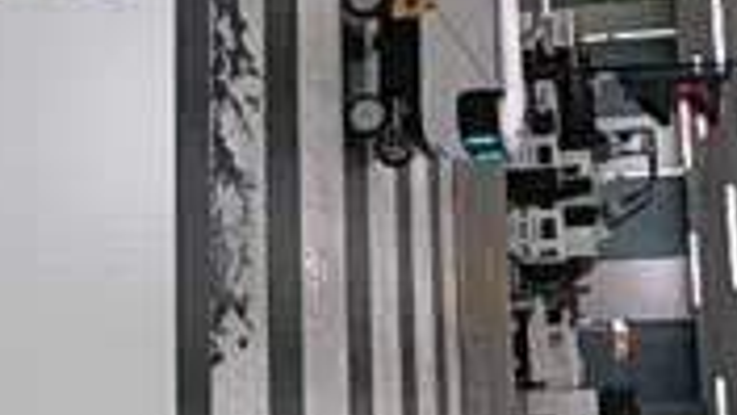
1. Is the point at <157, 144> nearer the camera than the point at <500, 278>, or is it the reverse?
The point at <157, 144>.
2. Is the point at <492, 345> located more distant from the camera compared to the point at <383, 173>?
Yes.
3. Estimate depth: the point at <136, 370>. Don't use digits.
Fifty-two centimetres.
